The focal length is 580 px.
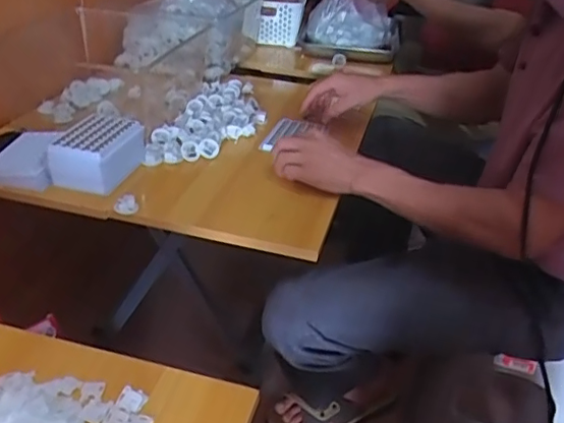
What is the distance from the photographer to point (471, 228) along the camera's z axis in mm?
728

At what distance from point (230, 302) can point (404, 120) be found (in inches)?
23.26

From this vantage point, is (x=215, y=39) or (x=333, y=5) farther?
(x=333, y=5)

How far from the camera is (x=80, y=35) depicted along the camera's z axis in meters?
1.166

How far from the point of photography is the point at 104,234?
3.423ft

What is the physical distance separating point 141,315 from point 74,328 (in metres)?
0.137

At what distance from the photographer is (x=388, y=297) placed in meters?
0.778

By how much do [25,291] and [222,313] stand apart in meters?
0.388

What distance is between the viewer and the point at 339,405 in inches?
42.30

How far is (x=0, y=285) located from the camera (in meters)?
1.112

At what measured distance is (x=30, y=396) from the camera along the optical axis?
0.510m

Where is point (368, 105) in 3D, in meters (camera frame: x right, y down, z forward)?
(0.164, -0.203, 1.098)

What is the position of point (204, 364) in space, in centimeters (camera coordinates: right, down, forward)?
(-16.5, 32.5, 122.3)

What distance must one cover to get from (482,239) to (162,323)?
2.269 ft

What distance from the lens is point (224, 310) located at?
3.673 feet

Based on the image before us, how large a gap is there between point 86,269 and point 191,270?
0.209m

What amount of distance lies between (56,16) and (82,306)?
576 mm

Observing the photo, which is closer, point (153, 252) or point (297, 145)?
point (297, 145)

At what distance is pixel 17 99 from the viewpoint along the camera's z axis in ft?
3.547

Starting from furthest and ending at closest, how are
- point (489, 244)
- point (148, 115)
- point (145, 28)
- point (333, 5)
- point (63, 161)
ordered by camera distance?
point (333, 5)
point (145, 28)
point (148, 115)
point (63, 161)
point (489, 244)

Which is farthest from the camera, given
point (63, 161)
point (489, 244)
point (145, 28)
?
point (145, 28)

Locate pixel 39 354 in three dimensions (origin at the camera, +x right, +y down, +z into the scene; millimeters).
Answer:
(-249, 147, 592)

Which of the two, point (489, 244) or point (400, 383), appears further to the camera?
point (400, 383)
